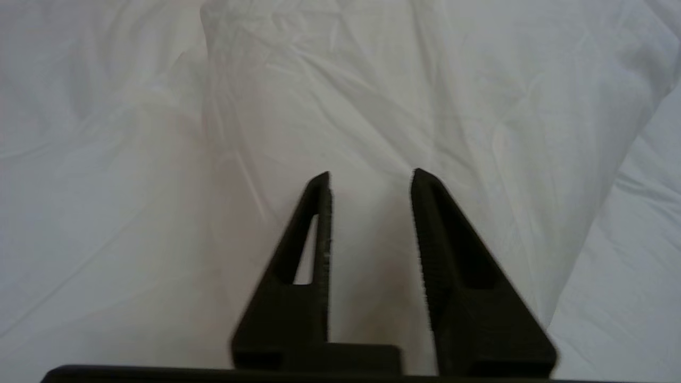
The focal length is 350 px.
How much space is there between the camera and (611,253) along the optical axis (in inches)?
11.22

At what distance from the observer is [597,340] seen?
24.7 cm

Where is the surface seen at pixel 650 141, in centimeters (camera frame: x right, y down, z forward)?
(32.2, -5.8, 35.6)

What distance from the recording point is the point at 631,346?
0.248 m

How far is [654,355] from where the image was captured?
24.7 centimetres

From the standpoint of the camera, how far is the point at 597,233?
0.294 m

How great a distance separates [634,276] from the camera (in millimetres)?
276

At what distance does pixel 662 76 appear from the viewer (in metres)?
0.251

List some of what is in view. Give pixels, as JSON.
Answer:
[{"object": "wrinkled duvet", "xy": [453, 96]}]

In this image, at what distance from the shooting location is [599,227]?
11.71 inches
